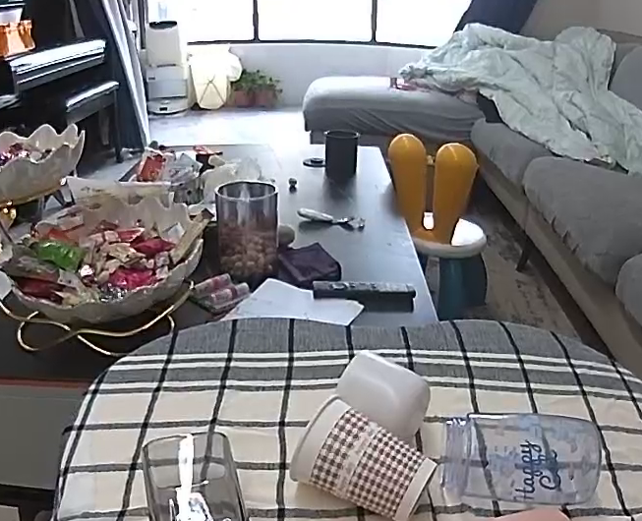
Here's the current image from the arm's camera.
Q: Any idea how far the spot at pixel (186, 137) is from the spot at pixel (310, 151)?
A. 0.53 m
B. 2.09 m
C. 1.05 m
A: B
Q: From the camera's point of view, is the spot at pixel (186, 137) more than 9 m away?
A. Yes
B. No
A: B
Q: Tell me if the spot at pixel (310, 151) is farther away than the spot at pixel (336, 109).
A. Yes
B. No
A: B
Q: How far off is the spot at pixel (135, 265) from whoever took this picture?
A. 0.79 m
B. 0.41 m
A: A
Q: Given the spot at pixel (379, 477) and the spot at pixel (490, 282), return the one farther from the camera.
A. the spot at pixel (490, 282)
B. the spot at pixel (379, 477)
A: A
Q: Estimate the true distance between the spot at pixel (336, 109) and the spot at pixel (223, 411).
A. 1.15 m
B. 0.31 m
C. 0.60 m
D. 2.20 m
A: D
